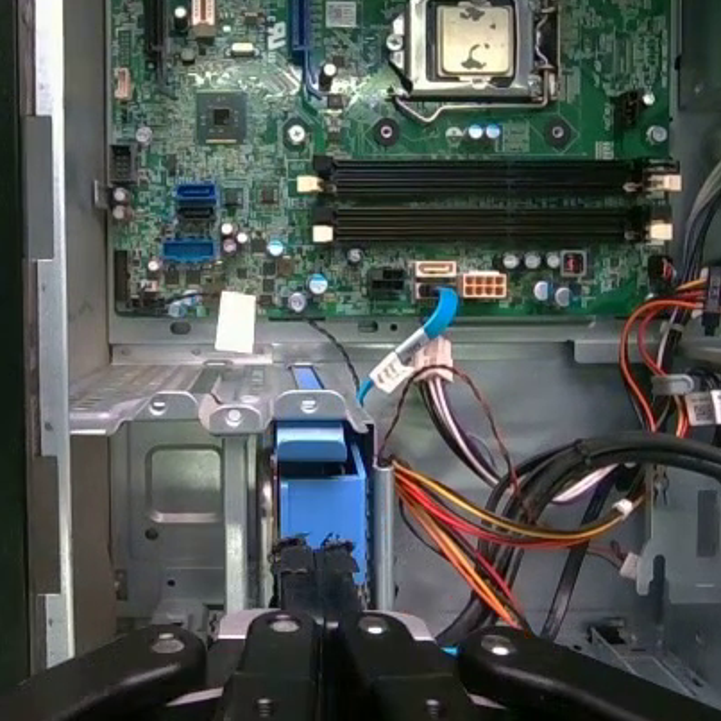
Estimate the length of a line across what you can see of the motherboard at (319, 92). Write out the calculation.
Actual span ≈ 24.4 cm
Edges: (110, 92), (668, 92)
Span in pixels = 668 − 110 = 558 px
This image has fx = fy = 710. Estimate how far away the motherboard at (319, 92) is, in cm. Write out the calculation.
Depth = focal length × actual span ÷ span in pixels = 710 × 24.4 ÷ 558 = 31.0 cm
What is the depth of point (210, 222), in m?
0.305
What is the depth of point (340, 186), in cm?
30.2
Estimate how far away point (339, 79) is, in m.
0.307
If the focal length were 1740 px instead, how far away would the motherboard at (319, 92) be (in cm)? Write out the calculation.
Depth = focal length × actual span ÷ span in pixels = 1740 × 24.4 ÷ 558 = 76.1 cm
